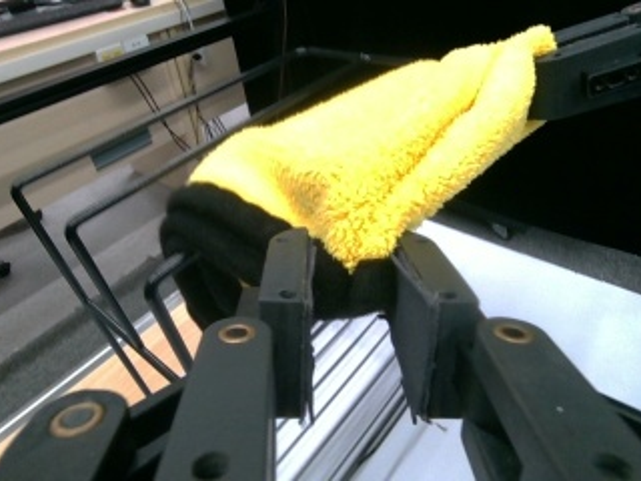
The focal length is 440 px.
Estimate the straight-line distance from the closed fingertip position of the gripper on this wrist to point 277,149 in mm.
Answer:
36

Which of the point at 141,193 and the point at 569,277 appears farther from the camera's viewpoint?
the point at 141,193

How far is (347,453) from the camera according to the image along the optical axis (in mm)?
340

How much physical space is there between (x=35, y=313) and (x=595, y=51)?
159.8cm

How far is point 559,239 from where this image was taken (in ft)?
4.71

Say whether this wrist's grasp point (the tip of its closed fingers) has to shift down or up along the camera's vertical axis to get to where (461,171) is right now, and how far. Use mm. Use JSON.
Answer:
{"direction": "up", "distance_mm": 26}

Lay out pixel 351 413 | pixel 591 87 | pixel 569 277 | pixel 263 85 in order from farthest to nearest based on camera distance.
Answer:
1. pixel 263 85
2. pixel 569 277
3. pixel 351 413
4. pixel 591 87

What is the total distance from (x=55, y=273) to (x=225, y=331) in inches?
67.18

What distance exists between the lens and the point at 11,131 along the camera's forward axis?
3.652ft

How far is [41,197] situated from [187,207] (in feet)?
4.52

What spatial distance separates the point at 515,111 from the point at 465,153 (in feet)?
0.10

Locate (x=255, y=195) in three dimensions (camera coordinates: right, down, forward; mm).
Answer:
(-16, -11, 108)

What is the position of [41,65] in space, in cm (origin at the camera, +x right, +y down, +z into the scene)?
(-71.8, -45.0, 107.9)

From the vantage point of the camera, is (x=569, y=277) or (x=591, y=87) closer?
(x=591, y=87)

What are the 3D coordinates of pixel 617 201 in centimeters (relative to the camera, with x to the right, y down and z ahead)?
(78.3, -10.3, 117.1)

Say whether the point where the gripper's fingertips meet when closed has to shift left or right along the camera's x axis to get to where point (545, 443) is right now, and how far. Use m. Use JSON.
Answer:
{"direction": "right", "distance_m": 0.018}

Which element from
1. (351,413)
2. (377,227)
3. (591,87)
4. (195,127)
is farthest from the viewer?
(195,127)

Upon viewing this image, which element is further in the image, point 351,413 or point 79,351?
point 79,351

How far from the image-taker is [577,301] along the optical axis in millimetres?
438

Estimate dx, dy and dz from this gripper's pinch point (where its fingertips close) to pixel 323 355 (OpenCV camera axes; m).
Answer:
(-0.003, 0.102, 0.300)

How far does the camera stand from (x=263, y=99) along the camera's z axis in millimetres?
1413

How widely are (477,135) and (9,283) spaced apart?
176.7cm

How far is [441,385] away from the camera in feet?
0.25

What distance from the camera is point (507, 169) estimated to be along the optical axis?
132.4 centimetres

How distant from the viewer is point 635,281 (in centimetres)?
128.1

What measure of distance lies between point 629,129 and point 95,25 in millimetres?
1411

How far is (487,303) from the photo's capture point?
17.54 inches
